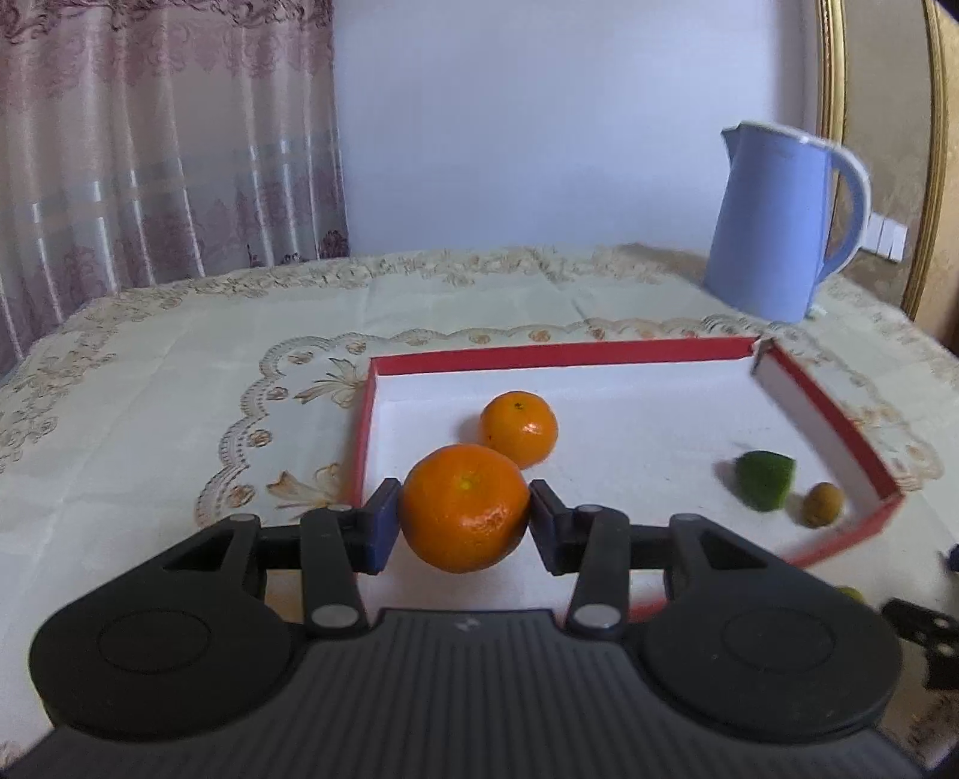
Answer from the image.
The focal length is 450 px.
Q1. If the robot picked up the small yellow fruit at pixel (824, 501), which horizontal direction would it need to carry it to reach the mandarin at pixel (464, 498)?
A1. Left

Q2. The blue kettle at pixel (767, 266) stays put; if you carried the mandarin at pixel (464, 498) there, would you move it right or left across the image?
A2. Right

Q3. In the camera's frame, what displacement brings the small yellow fruit at pixel (824, 501) to where the cut green fruit at pixel (764, 474) is? Give left/right, up/down and forward/back. Use centimetres.
A3. Left 3.7 cm, up 1.6 cm and forward 2.0 cm

Q4. compared to the cut green fruit at pixel (764, 474), is the mandarin at pixel (464, 498) closer to or farther from the camera?
A4. Closer

Q5. in terms of distance from the camera, is the cut green fruit at pixel (764, 474) farther or closer than the blue kettle at pixel (767, 266)?
A5. Closer

